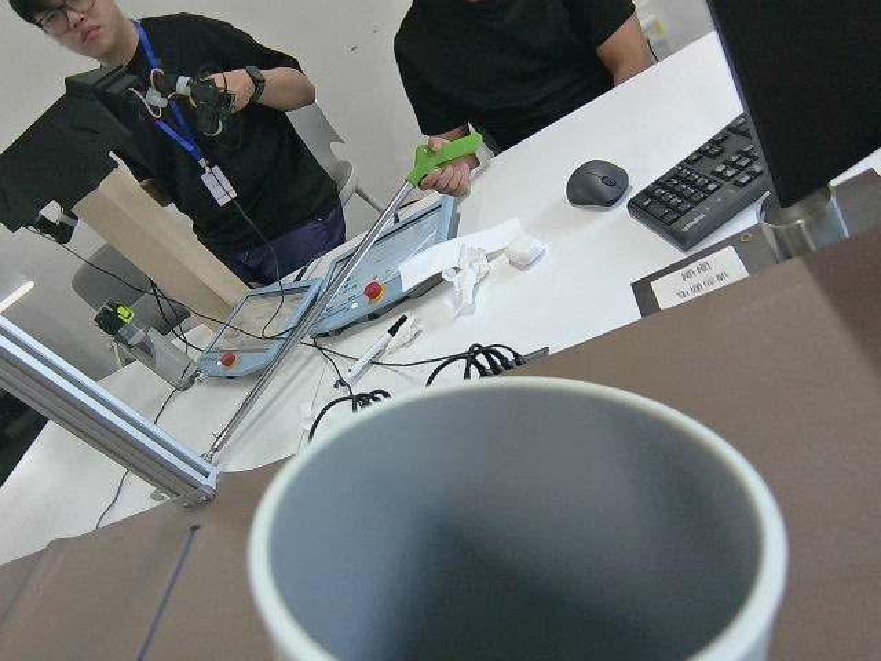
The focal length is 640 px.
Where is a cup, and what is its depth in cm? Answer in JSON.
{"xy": [510, 517], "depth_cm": 14.9}
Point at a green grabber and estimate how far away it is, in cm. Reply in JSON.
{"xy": [430, 159], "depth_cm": 113.8}
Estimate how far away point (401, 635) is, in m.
0.144
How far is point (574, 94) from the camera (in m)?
1.261
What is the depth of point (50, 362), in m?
0.643
